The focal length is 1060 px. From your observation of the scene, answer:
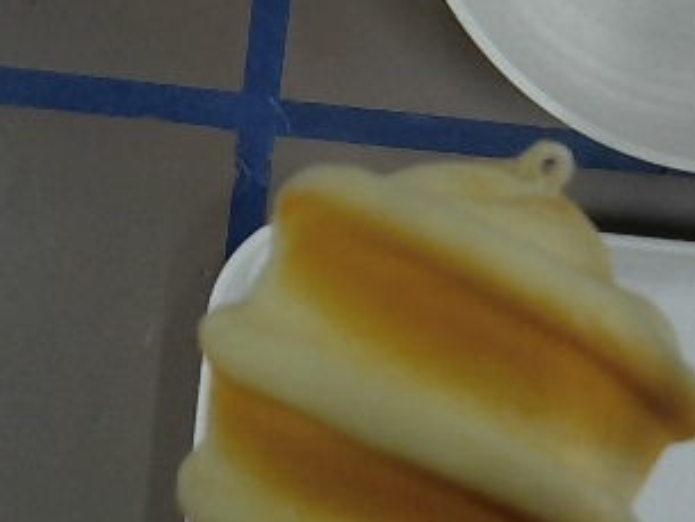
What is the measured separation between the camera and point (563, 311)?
0.383 feet

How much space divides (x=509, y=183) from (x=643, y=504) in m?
0.223

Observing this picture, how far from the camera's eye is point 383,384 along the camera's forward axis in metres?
0.114

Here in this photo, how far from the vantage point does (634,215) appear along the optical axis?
0.304 m

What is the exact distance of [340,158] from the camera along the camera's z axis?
0.288m

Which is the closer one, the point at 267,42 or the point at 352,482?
the point at 352,482

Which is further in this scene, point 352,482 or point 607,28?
point 607,28

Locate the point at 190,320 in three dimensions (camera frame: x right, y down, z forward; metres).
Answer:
(-0.044, 0.017, 0.295)

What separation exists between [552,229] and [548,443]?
0.025 metres

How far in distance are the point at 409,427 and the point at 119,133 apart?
185 mm

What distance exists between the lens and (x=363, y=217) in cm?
11.8

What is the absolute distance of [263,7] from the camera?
0.275m

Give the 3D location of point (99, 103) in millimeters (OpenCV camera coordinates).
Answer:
(-65, -41, 275)

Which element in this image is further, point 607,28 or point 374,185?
point 607,28

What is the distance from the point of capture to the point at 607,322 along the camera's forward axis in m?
0.119

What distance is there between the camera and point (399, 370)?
11.5 centimetres

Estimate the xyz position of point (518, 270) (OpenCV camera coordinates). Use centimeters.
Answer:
(1.9, 0.1, 11.7)

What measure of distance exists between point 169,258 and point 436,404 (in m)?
0.185

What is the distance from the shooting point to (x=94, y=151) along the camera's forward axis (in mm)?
279

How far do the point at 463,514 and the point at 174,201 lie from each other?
185 mm
